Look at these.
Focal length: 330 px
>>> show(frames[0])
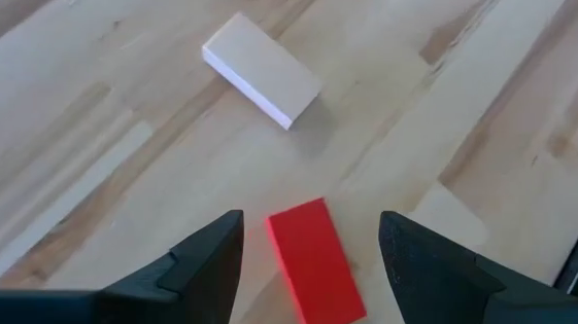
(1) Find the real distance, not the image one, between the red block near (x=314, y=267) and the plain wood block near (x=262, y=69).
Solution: 10.3 centimeters
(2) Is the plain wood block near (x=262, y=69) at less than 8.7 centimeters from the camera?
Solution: nope
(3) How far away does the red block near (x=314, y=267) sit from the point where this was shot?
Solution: 15.7 centimeters
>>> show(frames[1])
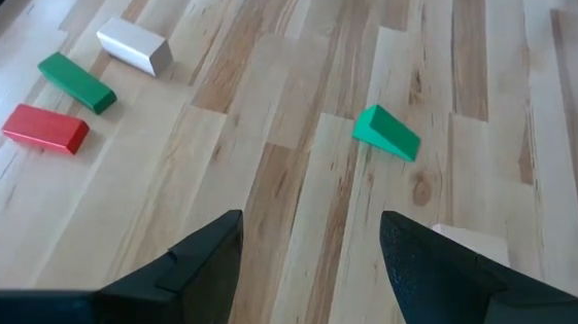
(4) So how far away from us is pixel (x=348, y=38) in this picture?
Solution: 39.0 centimeters
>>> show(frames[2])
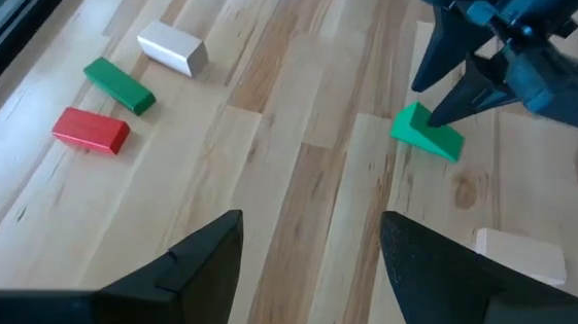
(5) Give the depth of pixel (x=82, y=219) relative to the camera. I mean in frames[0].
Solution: 15.6 centimeters
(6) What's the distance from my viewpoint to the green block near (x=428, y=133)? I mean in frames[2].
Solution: 30.4 centimeters
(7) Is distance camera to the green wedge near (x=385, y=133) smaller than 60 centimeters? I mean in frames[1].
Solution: yep
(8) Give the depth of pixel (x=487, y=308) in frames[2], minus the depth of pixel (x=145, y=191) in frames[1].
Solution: -22.7 centimeters
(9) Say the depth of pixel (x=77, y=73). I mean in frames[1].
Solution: 31.8 centimeters
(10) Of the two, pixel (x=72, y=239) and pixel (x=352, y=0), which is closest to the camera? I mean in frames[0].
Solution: pixel (x=72, y=239)
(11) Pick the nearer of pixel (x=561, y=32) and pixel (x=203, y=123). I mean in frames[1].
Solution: pixel (x=203, y=123)
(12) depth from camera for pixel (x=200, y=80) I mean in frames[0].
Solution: 18.1 centimeters
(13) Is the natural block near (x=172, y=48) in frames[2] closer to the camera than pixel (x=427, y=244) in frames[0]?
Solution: nope
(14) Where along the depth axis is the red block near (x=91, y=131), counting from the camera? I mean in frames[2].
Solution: 30.2 centimeters
